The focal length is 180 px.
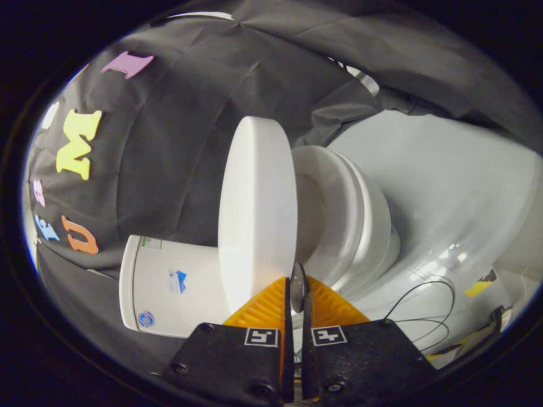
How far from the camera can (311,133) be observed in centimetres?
96.2

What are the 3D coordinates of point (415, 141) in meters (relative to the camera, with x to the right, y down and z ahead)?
(0.537, -0.283, 0.491)

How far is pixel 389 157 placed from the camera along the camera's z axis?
0.581 meters

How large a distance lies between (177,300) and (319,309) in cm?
45.9

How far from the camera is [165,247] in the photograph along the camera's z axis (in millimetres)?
497

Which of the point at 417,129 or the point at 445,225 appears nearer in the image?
the point at 445,225

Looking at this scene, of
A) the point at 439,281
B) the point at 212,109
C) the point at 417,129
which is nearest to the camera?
the point at 439,281

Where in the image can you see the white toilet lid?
(255, 209)

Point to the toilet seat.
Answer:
(343, 217)

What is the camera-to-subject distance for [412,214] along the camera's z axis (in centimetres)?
45.7

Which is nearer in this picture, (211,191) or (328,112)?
(328,112)

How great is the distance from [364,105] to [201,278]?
1085mm

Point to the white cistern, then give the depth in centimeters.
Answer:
(171, 285), 39.5 centimeters

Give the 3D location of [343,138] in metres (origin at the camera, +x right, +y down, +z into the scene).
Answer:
(0.357, -0.390, 0.829)

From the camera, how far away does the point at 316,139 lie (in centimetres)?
97.2

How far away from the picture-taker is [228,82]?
0.674 m

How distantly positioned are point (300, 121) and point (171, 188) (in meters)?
0.827

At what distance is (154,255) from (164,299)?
0.533ft

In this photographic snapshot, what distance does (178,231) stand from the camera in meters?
1.073

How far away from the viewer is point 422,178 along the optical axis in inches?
17.75
